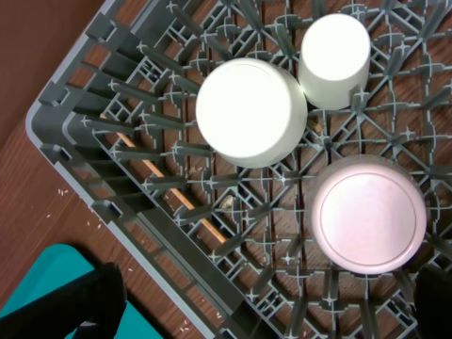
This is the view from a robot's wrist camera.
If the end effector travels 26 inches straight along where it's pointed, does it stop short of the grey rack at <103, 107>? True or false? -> False.
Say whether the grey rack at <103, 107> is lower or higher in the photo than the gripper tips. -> Higher.
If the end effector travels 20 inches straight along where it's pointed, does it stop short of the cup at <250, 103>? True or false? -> False.
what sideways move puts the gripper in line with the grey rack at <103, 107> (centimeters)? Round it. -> Left by 23 centimeters.
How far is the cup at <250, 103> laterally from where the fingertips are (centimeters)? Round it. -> Left by 2 centimeters.
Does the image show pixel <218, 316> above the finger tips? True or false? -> False.
